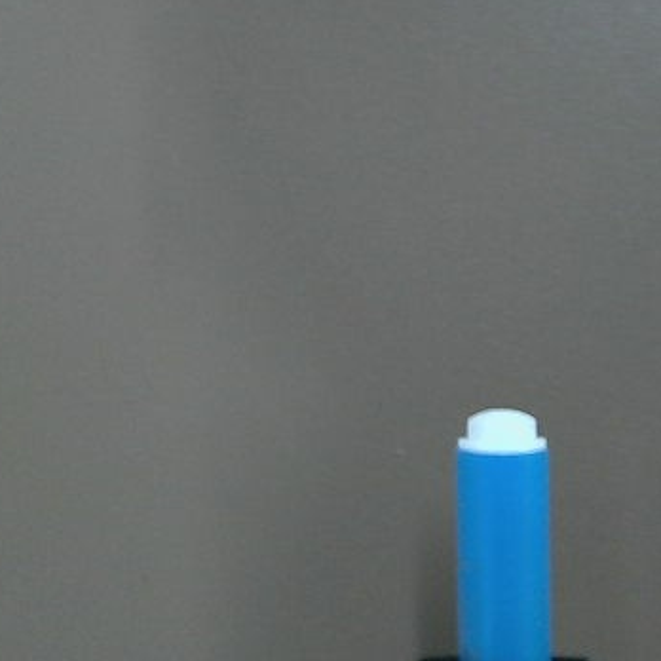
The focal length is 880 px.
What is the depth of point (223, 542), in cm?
25.5
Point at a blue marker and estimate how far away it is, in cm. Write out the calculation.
Pixel: (513, 540)
Edges: (458, 549), (547, 549)
Size in pixels = 547 − 458 = 89 px
Physical size ≈ 1.8 cm
Depth = focal length × physical size ÷ size in pixels = 880 × 1.8 ÷ 89 = 17.8 cm
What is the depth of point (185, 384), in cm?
26.1
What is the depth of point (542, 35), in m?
0.255
